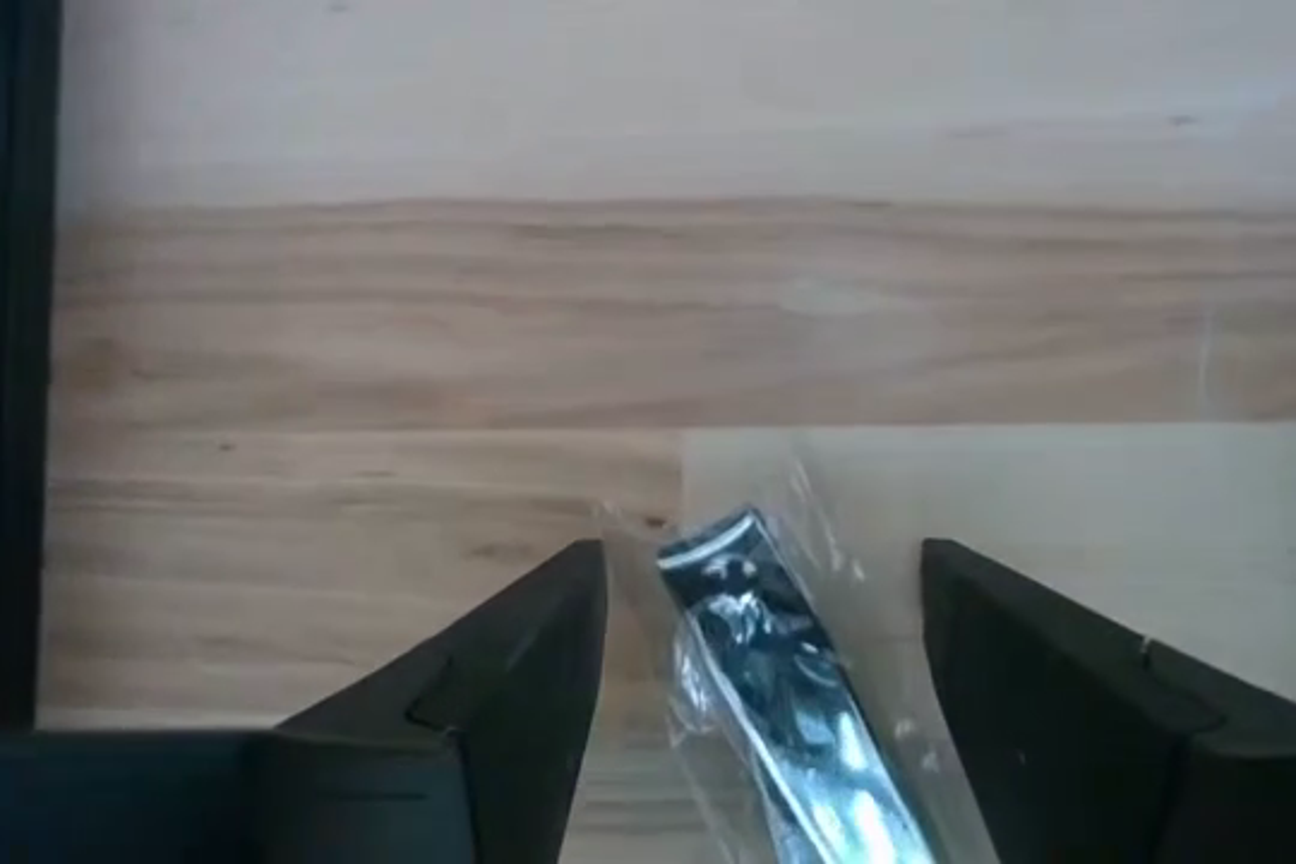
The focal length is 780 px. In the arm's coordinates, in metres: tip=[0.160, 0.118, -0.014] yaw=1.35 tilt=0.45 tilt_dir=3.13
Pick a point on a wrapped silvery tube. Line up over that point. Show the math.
Wrapped silvery tube: pixel (759, 661)
Going straight down, the gripper lands at: (778, 572)
Gap right in the image ≈ -0.003 m
Gap up in the image ≈ -0.013 m
Image right, in the arm's axes = (cos(yaw), sin(yaw)) = (cos(1.35), sin(1.35)) = (0.219, 0.976)
Image up, in the arm's axes = (-sin(yaw), cos(yaw)) = (-0.976, 0.219)
Move = gap right × image right + gap up × image up = -0.003 × (0.219, 0.976) + (-0.013) × (-0.976, 0.219) = (0.012, -0.006) m
Target = tip + move = (0.160, 0.118) + (0.012, -0.006) = (0.172, 0.112) m
Length of the move = √(0.012² + (-0.006)²) = 0.013 m
Lined up before the move (within 0.02 m)? 0.013 < 0.02, so yes
